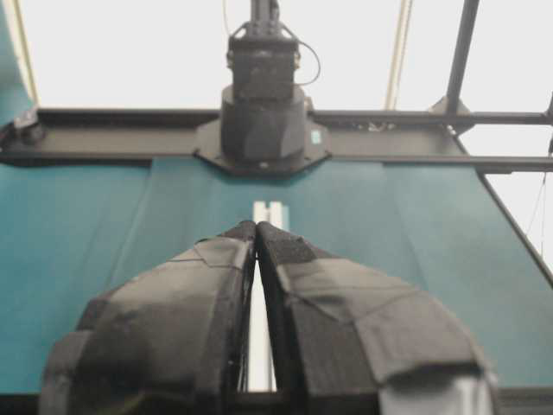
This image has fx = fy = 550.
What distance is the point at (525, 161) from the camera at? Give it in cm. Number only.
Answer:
72.8
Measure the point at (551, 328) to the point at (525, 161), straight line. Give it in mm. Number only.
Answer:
328
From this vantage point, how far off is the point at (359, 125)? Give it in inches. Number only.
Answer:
32.9
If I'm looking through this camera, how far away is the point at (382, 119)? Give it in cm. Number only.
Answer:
83.1
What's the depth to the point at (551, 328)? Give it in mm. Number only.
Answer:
462
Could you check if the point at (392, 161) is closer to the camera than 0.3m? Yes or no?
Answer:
No.
